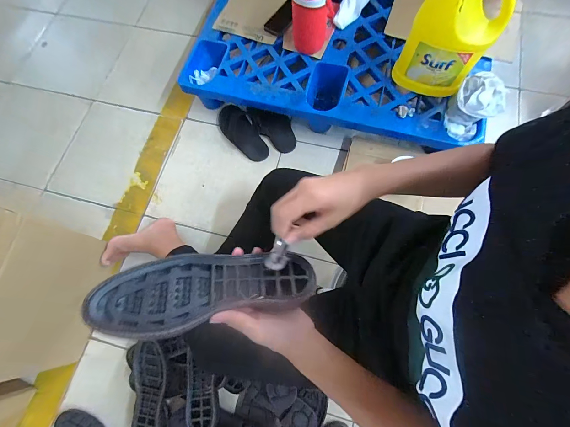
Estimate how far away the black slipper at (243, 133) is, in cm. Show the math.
Edges: (224, 106), (259, 161)
Actual size across the view: about 24.7 cm
Size in pixels = sqrt((259 - 224)^2 + (161 - 106)^2) = 65 px
Focal length: about 270 px
Distance = focal length * actual size / size in pixels = 270 * 24.7 / 65 = 102.6 cm
